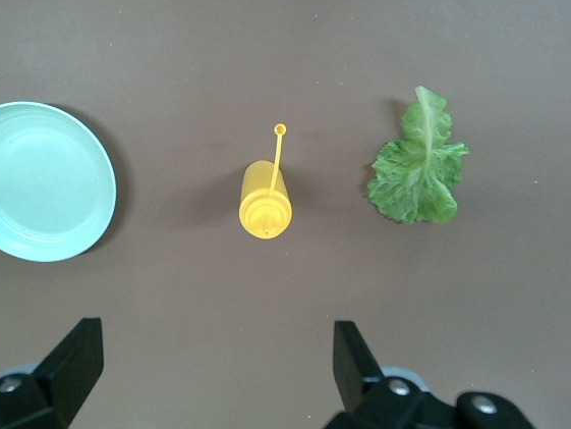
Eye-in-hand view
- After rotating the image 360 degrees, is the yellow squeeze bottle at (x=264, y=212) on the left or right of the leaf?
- Left.
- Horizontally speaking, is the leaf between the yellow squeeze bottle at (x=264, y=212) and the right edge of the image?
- Yes.
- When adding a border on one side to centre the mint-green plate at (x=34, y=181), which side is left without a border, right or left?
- Right.
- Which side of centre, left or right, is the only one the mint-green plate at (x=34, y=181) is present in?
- Left.
